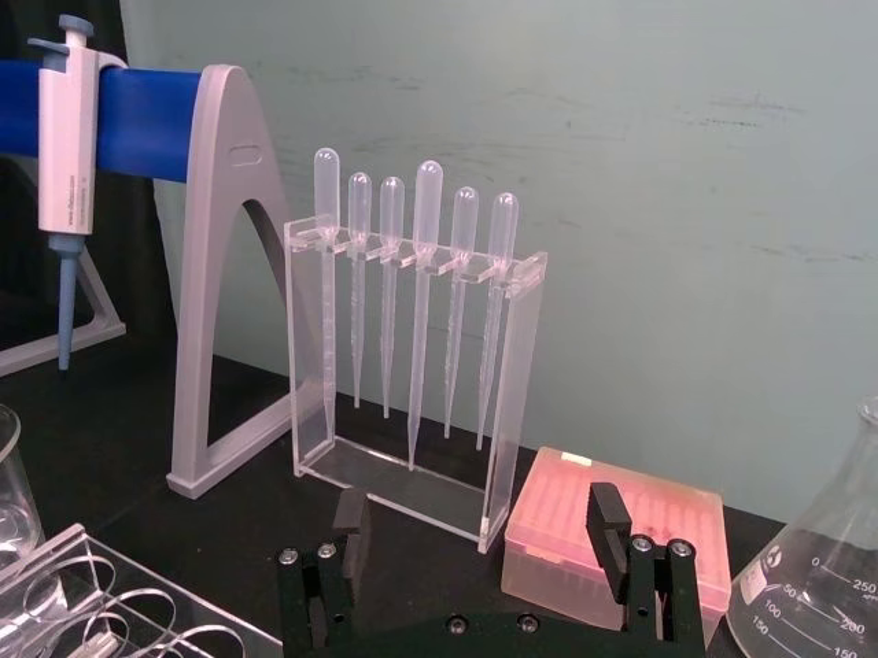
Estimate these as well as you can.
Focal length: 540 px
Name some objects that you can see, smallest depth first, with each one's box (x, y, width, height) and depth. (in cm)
glass beaker: [727, 398, 151, 260], 25.9 cm
plastic transfer pipette: [476, 193, 43, 257], 28.0 cm
plastic transfer pipette: [407, 160, 36, 310], 29.3 cm
pink pipette tip box: [502, 447, 229, 197], 29.6 cm
plastic transfer pipette: [380, 177, 25, 241], 30.3 cm
plastic transfer pipette: [444, 186, 35, 253], 30.4 cm
plastic transfer pipette: [348, 173, 24, 236], 31.3 cm
plastic transfer pipette: [314, 148, 26, 292], 31.6 cm
blue white pipette stand: [0, 19, 311, 479], 31.8 cm
clear acrylic pipette rack: [284, 149, 263, 403], 33.1 cm
white blue micropipette: [29, 15, 97, 361], 33.9 cm

